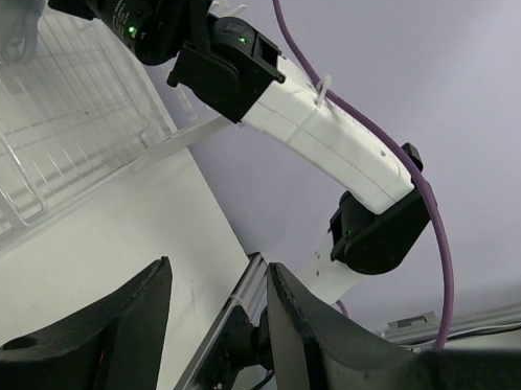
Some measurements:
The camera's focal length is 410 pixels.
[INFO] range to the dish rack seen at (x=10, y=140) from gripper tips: 17.6 in
